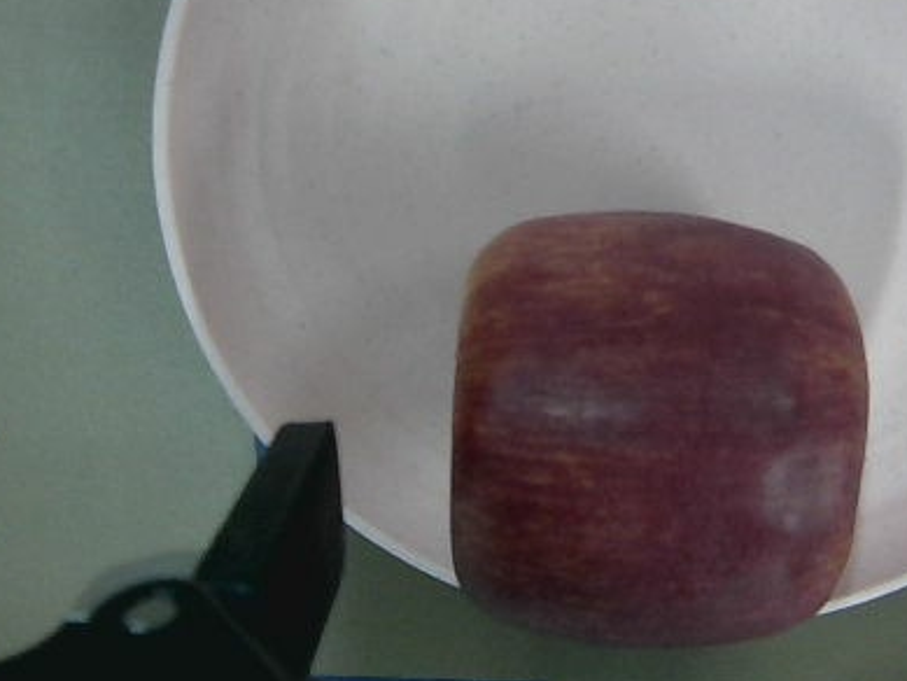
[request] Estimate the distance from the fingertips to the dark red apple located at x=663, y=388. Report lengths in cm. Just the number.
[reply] 0.9
